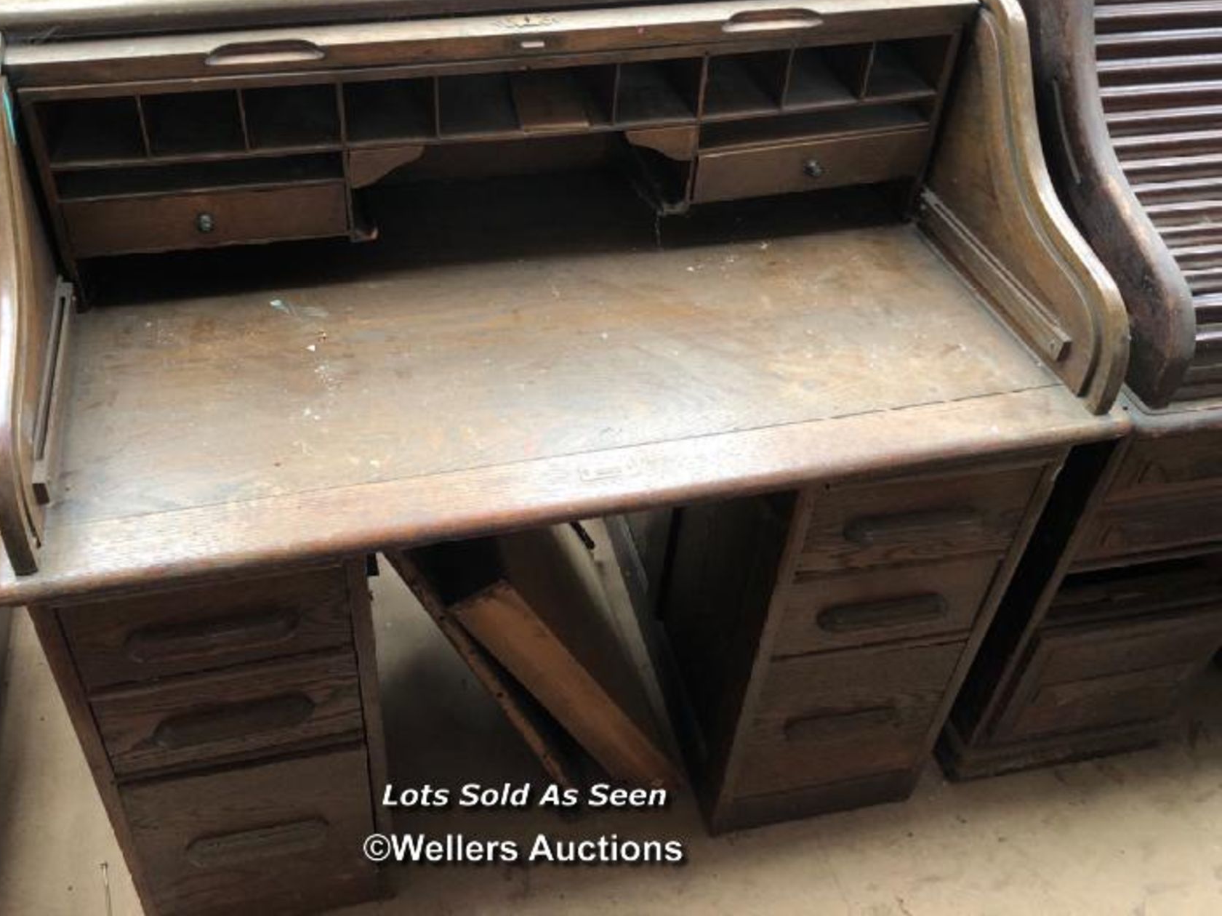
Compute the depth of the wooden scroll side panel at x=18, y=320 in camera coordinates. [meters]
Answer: 1.766 meters
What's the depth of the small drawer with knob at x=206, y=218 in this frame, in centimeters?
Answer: 198.6 centimeters
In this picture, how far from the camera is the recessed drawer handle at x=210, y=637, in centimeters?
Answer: 185.9 centimeters
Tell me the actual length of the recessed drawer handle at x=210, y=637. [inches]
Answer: 7.7 inches
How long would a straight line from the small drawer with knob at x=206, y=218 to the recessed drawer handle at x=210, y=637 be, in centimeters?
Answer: 50.9 centimeters
